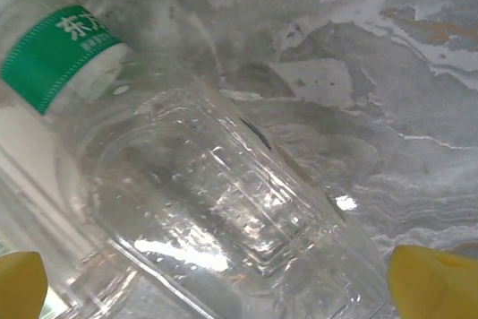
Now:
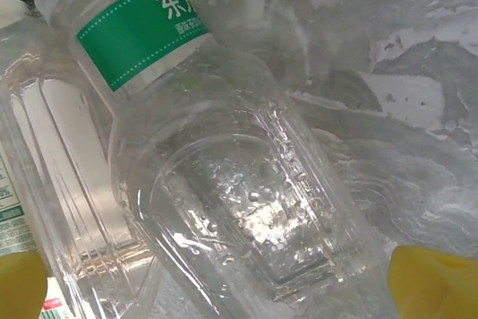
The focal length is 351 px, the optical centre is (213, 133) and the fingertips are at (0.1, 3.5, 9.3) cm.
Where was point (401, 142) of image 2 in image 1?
[318, 122]
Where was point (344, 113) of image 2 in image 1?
[260, 103]
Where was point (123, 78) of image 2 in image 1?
[47, 99]
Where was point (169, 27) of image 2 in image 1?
[75, 47]
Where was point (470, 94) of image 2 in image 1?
[374, 69]
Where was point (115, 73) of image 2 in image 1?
[40, 96]
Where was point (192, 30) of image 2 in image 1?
[98, 45]
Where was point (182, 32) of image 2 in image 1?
[88, 49]
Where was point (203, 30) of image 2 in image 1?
[111, 43]
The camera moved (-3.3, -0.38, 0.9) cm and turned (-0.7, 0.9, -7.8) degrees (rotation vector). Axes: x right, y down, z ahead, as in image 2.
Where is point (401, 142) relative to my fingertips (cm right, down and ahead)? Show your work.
Match in image 1: (318, 122)
Lens distortion: small
Without the rotation = (318, 122) rotated by (0.7, -0.9, 7.8) degrees = (313, 132)
Disparity in x = 313 - 401 = -88 px
Pixels from centre = 313 - 213 = 100 px
Depth = (focal length * move right - pixels from centre * move ahead) / disparity = (351 * (-3.3) - 100 * 0.9) / (-88) = (-1158.3 - 90) / (-88) = -1248.3 / (-88) = 14.2 cm
Right of the camera = (x - centre x) * depth / focal length = (401 - 213) * 14.2 / 351 = 7.6 cm
Down from the camera = (y - centre y) * depth / focal length = (142 - 133) * 14.2 / 351 = 0.4 cm
Offset = (right, down, depth) - fingertips = (7.6, 0.4, 14.2) - (0.1, 3.5, 9.3) = (7.5, -3.1, 4.9) cm
Between the fingers? no
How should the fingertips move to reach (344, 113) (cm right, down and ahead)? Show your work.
Match in image 1: (260, 103)
Lens distortion: small
Without the rotation = (260, 103) rotated by (0.7, -0.9, 7.8) degrees = (258, 105)
Disparity in x = 258 - 344 = -86 px
Pixels from centre = 258 - 213 = 45 px
Depth = (focal length * move right - pixels from centre * move ahead) / disparity = (351 * (-3.3) - 45 * 0.9) / (-86) = (-1158.3 - 40.5) / (-86) = -1198.8 / (-86) = 13.9 cm
Right of the camera = (x - centre x) * depth / focal length = (344 - 213) * 13.9 / 351 = 5.2 cm
Down from the camera = (y - centre y) * depth / focal length = (113 - 133) * 13.9 / 351 = -0.8 cm
Offset = (right, down, depth) - fingertips = (5.2, -0.8, 13.9) - (0.1, 3.5, 9.3) = (5.1, -4.3, 4.6) cm
Between the fingers? no
